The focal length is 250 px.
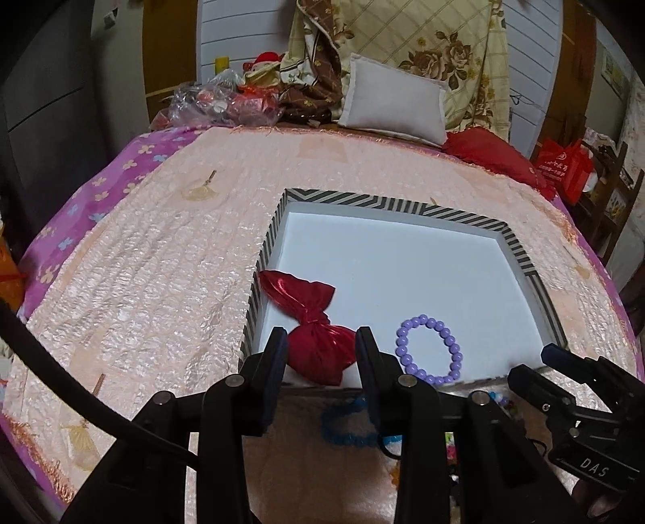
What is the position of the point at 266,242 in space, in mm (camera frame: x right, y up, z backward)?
(-53, 27, -228)

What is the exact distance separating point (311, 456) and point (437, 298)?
192 mm

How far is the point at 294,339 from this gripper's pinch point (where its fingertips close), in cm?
3.9

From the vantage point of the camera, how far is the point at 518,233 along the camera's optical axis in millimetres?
360

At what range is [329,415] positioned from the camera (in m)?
0.161

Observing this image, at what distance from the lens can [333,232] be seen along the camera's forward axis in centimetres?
29.2

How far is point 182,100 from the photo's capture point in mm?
540

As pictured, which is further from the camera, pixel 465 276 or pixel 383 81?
pixel 383 81

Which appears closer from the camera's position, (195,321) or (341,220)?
(195,321)

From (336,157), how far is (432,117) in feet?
1.917

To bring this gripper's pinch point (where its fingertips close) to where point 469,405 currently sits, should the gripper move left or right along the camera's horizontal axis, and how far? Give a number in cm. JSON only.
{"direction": "right", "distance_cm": 4.7}

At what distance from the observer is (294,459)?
0.136 metres

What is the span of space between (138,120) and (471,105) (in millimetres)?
1685

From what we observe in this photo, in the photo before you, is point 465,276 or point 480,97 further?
point 480,97

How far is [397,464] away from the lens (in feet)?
0.441

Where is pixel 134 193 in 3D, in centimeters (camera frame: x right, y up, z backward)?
(-33.9, 13.9, -33.5)

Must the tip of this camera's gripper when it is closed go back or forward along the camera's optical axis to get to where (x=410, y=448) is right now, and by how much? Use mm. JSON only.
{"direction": "back", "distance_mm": 82}

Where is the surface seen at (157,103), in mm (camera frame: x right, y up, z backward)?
(-856, 867, -848)

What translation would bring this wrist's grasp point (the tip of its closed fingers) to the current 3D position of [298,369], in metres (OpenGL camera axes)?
(-0.015, -0.028, -0.017)

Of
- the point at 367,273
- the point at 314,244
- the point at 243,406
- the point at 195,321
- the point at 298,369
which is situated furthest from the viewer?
the point at 314,244

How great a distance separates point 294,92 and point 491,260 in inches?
31.70

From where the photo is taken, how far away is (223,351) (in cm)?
18.7

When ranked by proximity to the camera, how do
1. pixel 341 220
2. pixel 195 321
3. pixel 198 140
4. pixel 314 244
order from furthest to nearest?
pixel 198 140, pixel 341 220, pixel 314 244, pixel 195 321

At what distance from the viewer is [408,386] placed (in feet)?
0.238

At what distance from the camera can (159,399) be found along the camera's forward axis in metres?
0.061

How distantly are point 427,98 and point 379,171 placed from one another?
25.54 inches

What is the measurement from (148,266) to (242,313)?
142mm
